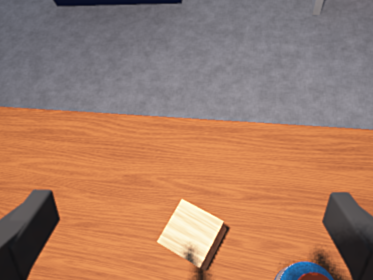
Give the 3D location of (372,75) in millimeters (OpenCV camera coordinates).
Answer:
(861, -298, 1321)

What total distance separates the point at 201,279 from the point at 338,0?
68.01 inches

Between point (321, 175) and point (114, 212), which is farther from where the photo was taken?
point (114, 212)

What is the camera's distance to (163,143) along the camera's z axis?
1.483 feet

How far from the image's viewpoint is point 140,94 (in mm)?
1514

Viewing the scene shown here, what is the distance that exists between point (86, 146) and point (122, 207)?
127mm

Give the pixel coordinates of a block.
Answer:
[193, 234]

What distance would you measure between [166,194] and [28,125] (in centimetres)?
29.1

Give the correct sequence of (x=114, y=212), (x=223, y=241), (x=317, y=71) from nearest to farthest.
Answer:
(x=223, y=241) < (x=114, y=212) < (x=317, y=71)

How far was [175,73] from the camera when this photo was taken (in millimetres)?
1536

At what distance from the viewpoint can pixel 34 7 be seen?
202.3 cm

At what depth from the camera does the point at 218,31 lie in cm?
161.8

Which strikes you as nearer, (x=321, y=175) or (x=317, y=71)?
(x=321, y=175)

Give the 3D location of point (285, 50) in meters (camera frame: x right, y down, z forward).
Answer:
(0.507, -0.458, 1.476)

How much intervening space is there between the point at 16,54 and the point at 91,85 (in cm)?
62.5

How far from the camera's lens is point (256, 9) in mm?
1643

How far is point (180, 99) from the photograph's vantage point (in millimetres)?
1454

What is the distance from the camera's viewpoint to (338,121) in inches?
49.13
